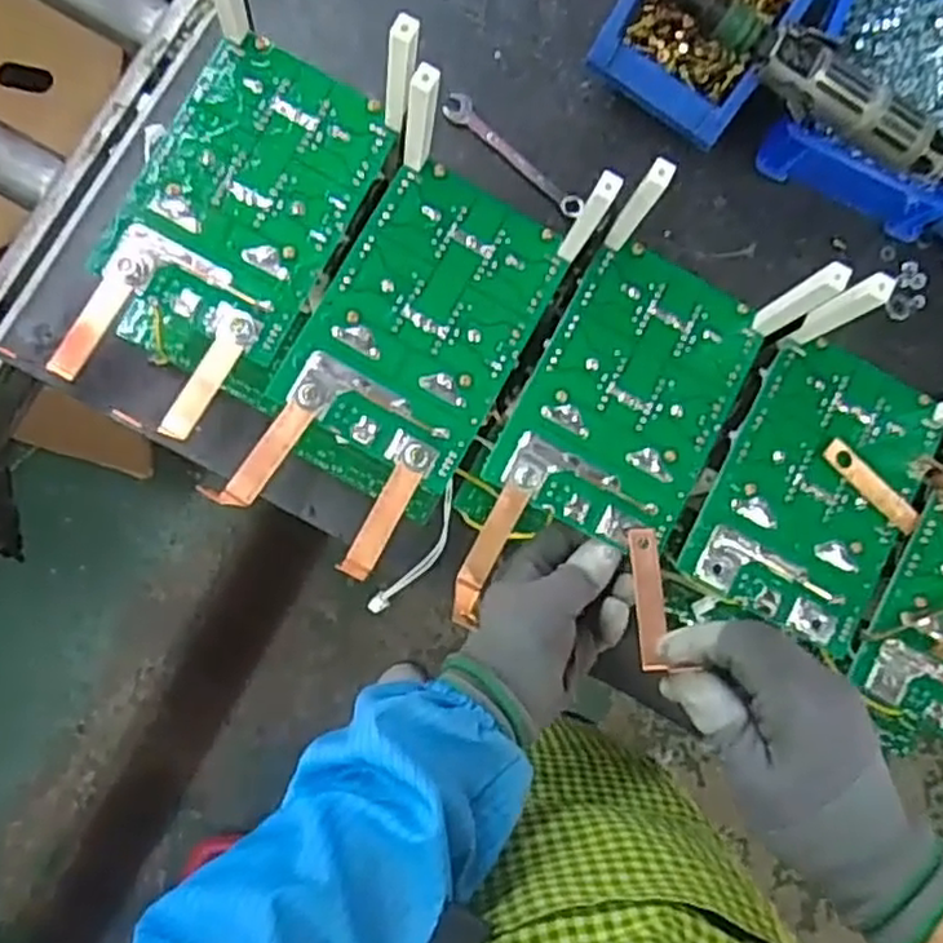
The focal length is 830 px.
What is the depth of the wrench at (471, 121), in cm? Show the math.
Edge pixels: (444, 98), (581, 212)
Real span across the view: about 13.4 cm
Apparent span = sqrt((581 - 444)^2 + (212 - 98)^2) = 178 px
Distance from the camera = focal length * real span / apparent span = 830 * 13.4 / 178 = 62.5 cm
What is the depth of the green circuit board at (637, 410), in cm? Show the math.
Edge pixels: (693, 274), (564, 522)
Real span across the view: about 16.1 cm
Apparent span = sqrt((693 - 564)^2 + (522 - 274)^2) = 280 px
Distance from the camera = focal length * real span / apparent span = 830 * 16.1 / 280 = 47.7 cm
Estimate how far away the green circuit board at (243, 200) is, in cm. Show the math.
Edge pixels: (306, 62), (140, 344)
Real span across the view: about 18.3 cm
Apparent span = sqrt((306 - 140)^2 + (344 - 62)^2) = 327 px
Distance from the camera = focal length * real span / apparent span = 830 * 18.3 / 327 = 46.4 cm
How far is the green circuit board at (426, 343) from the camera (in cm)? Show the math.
Edge pixels: (497, 198), (336, 478)
Real span across the view: about 18.2 cm
Apparent span = sqrt((497 - 336)^2 + (478 - 198)^2) = 323 px
Distance from the camera = focal length * real span / apparent span = 830 * 18.2 / 323 = 46.8 cm
